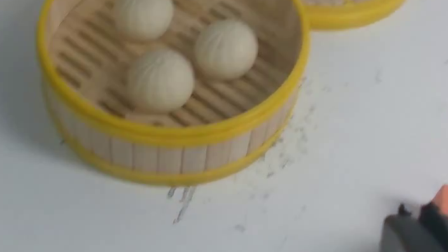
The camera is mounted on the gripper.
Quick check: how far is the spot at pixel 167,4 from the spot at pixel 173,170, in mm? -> 146
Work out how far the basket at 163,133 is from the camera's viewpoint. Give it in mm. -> 397
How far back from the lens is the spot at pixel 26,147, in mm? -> 476
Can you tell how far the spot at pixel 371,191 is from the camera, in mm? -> 461
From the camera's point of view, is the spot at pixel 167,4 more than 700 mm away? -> Nope
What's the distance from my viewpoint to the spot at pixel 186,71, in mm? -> 430
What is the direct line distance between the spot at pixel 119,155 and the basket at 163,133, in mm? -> 47
